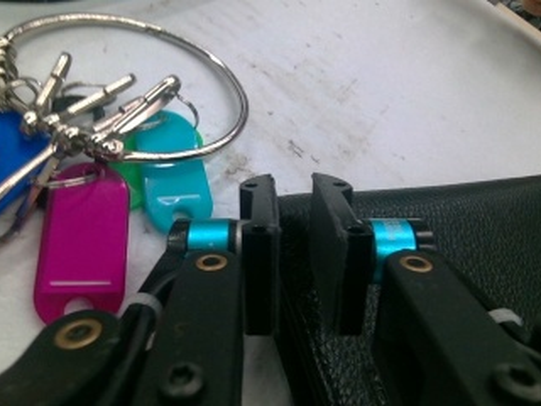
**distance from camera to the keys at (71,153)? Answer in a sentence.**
The picture puts the keys at (71,153) at a depth of 105 mm.

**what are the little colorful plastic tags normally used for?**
they're normally used to label keys so you can tell them apart.

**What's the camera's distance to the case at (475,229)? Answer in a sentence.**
The distance between the lens and the case at (475,229) is 150 mm.

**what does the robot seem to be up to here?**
maybe reaching for the black leathery item

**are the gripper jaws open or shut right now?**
slightly open

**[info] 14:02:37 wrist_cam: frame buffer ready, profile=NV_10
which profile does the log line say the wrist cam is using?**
the log line says the profile is NV_10.

